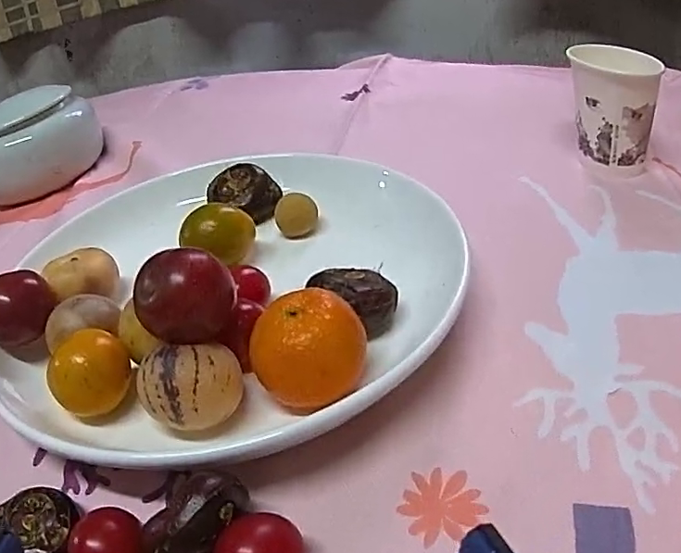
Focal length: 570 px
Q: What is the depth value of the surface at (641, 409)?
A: About 8.6 inches from the camera.
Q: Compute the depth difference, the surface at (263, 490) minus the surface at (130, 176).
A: Roughly -10.2 inches.
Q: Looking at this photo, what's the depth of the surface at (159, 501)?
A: 8.1 inches.
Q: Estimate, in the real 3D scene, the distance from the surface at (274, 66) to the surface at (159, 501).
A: Around 40.2 inches.
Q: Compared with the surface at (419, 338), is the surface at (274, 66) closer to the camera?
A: No.
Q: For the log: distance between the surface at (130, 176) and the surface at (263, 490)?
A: Around 13.6 inches.
